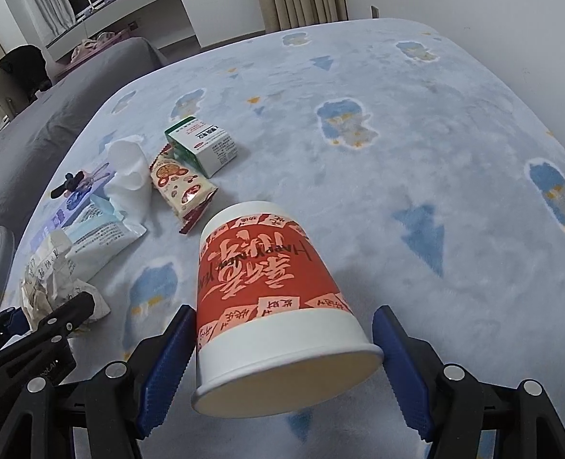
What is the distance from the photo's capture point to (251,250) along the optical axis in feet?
0.36

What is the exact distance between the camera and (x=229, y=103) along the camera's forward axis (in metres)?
0.34

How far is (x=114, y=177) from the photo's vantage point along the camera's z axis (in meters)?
0.24

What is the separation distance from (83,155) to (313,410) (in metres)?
0.47

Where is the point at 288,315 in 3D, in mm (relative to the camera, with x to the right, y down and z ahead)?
(2, 26, 87)

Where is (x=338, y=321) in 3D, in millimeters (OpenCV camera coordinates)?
(18, 29, 90)

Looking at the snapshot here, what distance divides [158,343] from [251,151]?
0.713ft

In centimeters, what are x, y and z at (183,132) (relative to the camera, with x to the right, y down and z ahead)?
(-9.9, -9.8, 27.4)

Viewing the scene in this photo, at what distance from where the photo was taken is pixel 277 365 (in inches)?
2.97

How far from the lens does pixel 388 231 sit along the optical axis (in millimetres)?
190

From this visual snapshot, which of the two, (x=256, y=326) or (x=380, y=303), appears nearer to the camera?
(x=256, y=326)

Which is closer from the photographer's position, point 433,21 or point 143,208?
point 143,208

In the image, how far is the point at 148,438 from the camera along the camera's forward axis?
13.9 centimetres

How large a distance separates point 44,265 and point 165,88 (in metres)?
0.40

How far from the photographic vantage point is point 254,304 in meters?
0.09

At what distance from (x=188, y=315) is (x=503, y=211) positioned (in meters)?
0.22

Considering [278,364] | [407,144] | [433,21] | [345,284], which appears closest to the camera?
[278,364]

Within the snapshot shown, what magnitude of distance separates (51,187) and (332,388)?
490 millimetres

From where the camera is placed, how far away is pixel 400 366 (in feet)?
0.26

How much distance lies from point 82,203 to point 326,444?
29.2 centimetres

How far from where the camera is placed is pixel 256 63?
40.9cm

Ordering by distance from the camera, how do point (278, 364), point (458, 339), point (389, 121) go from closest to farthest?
point (278, 364) < point (458, 339) < point (389, 121)

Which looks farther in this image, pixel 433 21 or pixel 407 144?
pixel 433 21
